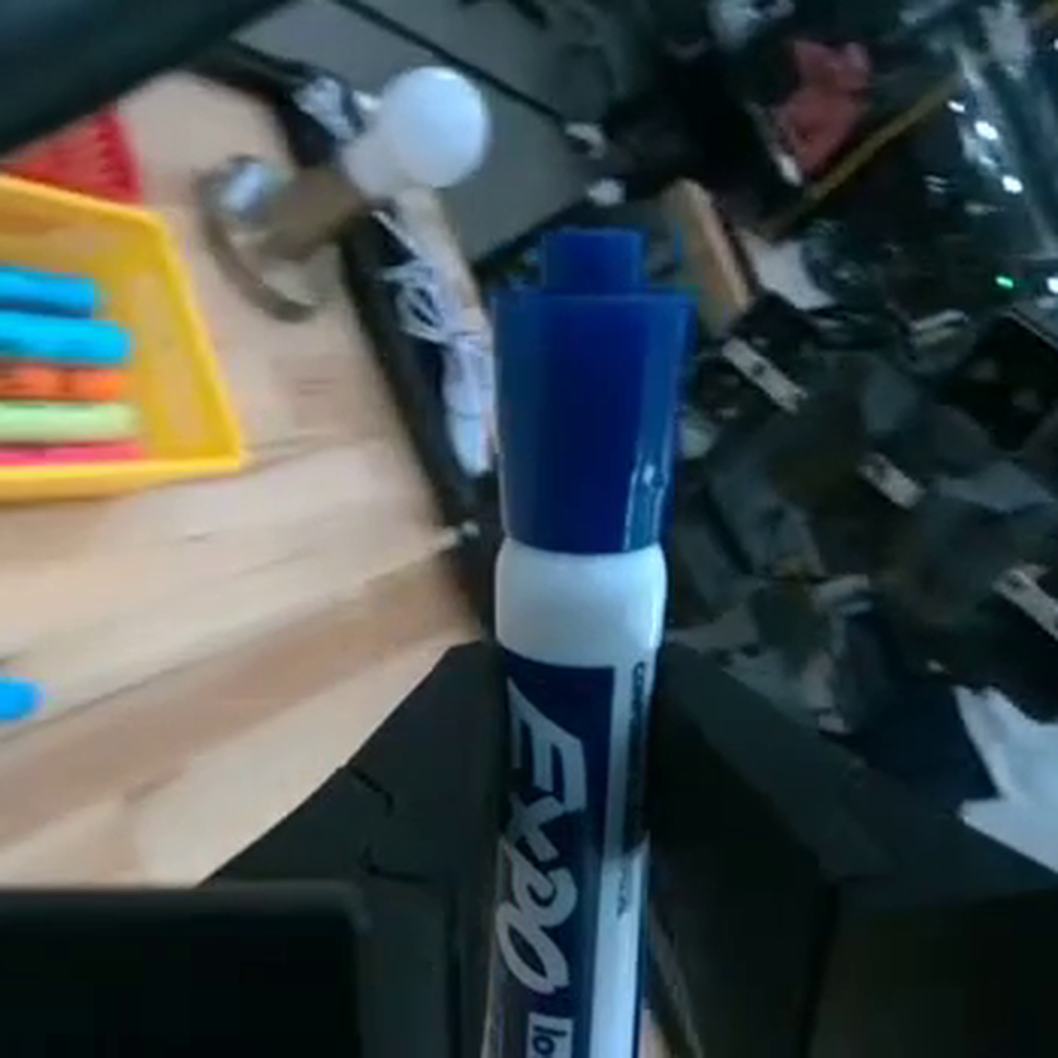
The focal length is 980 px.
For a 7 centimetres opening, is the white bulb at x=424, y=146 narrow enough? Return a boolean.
true
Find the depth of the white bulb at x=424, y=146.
49.7 centimetres
